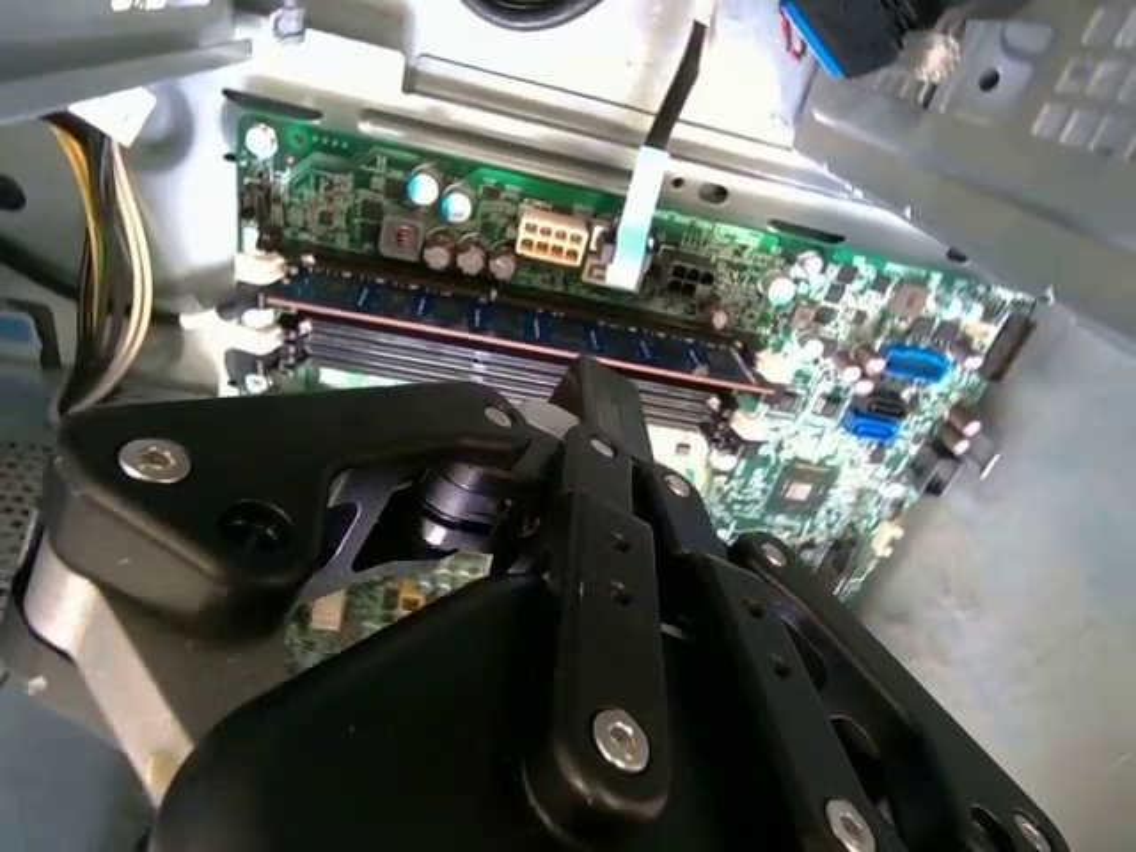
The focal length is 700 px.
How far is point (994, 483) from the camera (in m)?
0.236
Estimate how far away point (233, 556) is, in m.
0.065
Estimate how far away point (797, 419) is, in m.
0.243
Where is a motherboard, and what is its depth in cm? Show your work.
Position in the image: (813, 373)
Edges: (293, 268), (994, 459)
Size in pixels = sqrt((994 - 293)^2 + (459 - 268)^2) = 727 px
Physical size ≈ 23.1 cm
Distance = focal length * physical size / size in pixels = 700 * 23.1 / 727 = 22.2 cm
